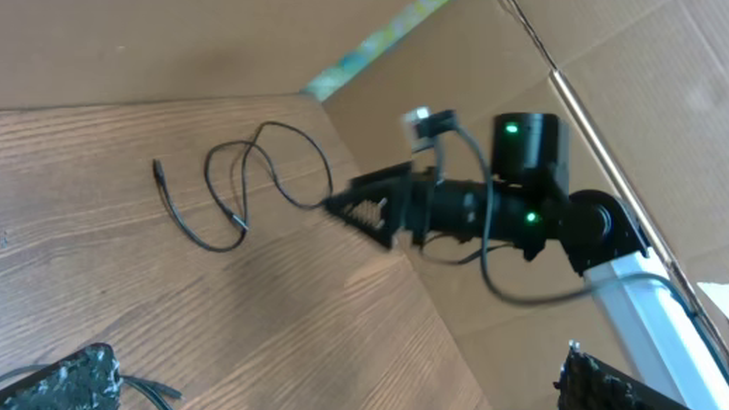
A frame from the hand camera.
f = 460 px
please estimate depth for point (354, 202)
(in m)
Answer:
0.437 m
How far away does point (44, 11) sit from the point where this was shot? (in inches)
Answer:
15.4 in
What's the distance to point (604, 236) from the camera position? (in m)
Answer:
0.386 m
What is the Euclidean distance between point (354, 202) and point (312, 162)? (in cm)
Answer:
46.7 cm
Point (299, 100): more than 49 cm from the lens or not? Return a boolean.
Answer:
true
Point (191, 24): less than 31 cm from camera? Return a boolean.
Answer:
false
